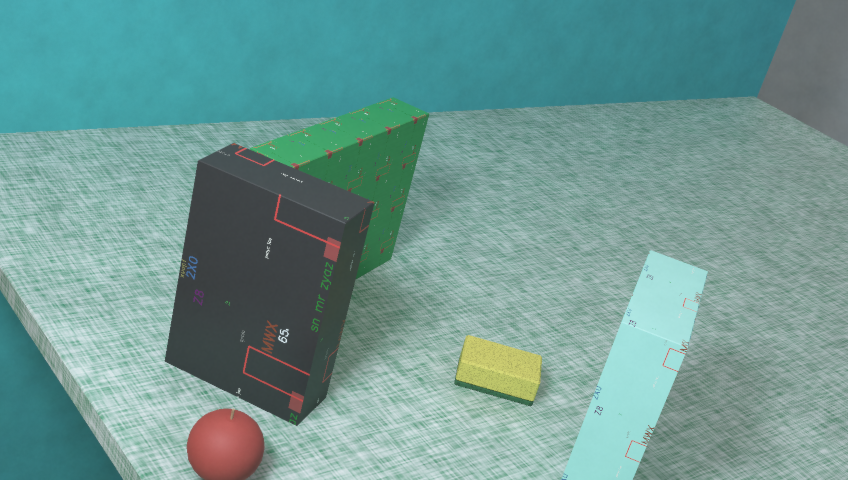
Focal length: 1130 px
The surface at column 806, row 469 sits 49.5 inches from the camera.
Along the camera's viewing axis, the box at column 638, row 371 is 39.4 inches out.
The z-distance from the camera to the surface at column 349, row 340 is 49.7 inches.
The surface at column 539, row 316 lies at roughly 55.7 inches from the camera.
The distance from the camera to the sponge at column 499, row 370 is 48.0 inches.
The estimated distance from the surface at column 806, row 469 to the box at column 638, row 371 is 14.8 inches.
